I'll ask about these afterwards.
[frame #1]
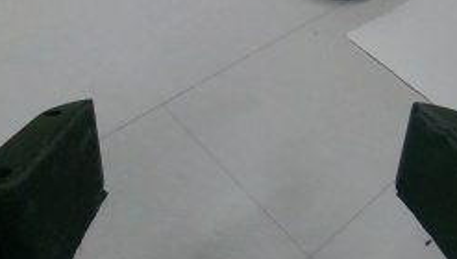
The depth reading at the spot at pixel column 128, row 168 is 15.7 cm.
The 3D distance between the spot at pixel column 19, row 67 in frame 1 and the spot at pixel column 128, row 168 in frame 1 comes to 7.9 cm.
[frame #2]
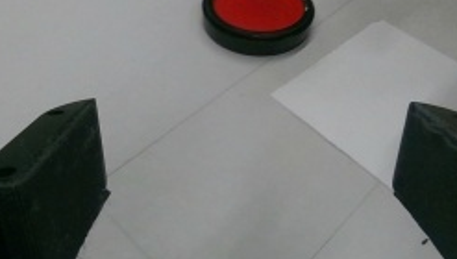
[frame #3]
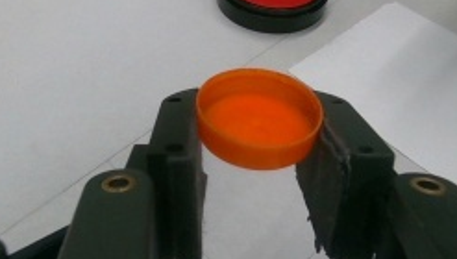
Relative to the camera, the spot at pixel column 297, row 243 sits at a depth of 15.5 cm.
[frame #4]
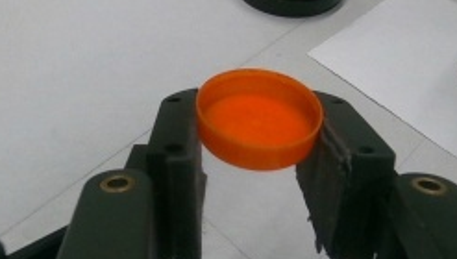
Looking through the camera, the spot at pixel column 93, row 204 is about 6.8 cm away.
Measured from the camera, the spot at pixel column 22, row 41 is 21.4 cm away.
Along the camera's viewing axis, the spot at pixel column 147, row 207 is 6.7 cm out.
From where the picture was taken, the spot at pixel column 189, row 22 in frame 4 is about 23.0 cm away.
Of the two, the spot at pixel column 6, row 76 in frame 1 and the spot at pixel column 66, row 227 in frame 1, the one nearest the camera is the spot at pixel column 66, row 227 in frame 1.
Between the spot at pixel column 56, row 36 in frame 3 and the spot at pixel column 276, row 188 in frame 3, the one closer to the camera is the spot at pixel column 276, row 188 in frame 3.
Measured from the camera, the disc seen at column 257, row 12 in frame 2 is 24.6 cm away.
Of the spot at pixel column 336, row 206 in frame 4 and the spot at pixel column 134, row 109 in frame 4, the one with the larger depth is the spot at pixel column 134, row 109 in frame 4.
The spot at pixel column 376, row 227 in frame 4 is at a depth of 8.1 cm.
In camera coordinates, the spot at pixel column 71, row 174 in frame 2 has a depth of 8.3 cm.
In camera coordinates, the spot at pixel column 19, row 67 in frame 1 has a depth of 18.8 cm.
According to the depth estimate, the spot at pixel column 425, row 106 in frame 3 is 20.9 cm from the camera.
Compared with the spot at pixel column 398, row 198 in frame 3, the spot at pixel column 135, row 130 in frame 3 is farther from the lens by 11.4 cm.
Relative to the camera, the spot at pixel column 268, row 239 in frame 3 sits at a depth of 15.5 cm.
